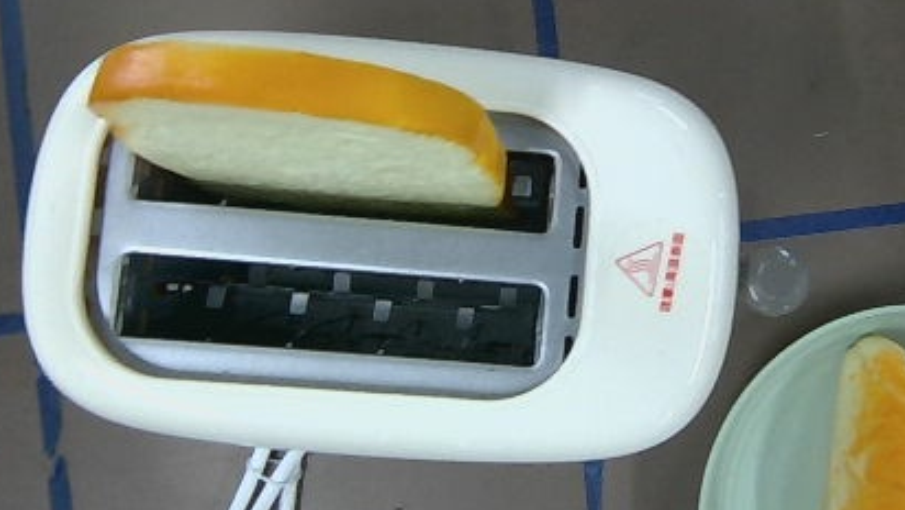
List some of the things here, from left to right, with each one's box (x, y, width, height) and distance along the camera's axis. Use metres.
white toaster: [24, 33, 714, 429], 0.321 m
bread slice: [88, 40, 417, 171], 0.255 m
small clear plastic object: [740, 246, 68, 71], 0.345 m

